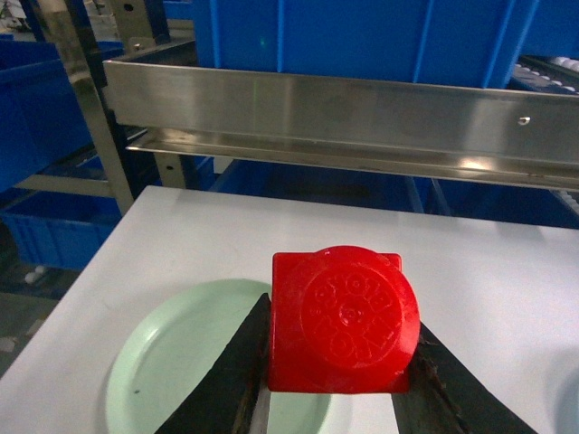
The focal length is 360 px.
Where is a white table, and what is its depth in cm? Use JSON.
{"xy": [227, 235], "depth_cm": 44.5}
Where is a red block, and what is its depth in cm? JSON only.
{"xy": [343, 316], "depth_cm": 7.4}
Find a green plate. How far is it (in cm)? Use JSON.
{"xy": [173, 363], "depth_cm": 31.6}
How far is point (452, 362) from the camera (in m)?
0.073
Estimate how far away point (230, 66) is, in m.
0.378
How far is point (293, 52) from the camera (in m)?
0.360
